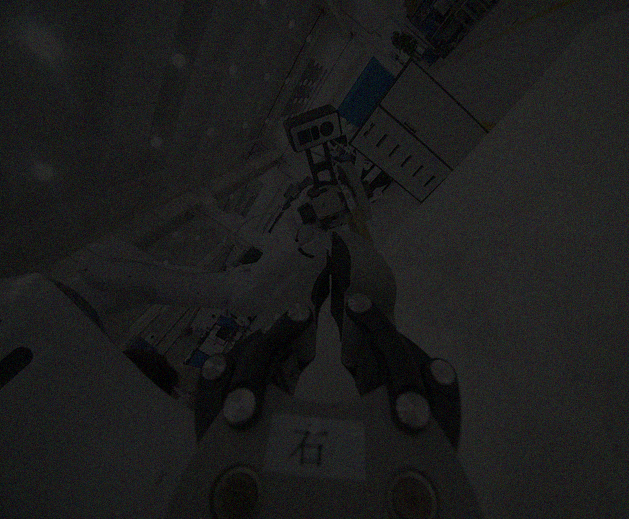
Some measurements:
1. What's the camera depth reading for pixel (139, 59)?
270.5 cm
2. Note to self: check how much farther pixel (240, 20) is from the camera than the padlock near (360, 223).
336.2 cm
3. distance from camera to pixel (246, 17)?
362.6 cm
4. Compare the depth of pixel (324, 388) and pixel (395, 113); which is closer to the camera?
pixel (324, 388)
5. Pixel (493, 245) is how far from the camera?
28.9 cm
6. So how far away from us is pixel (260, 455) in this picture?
4.8 cm
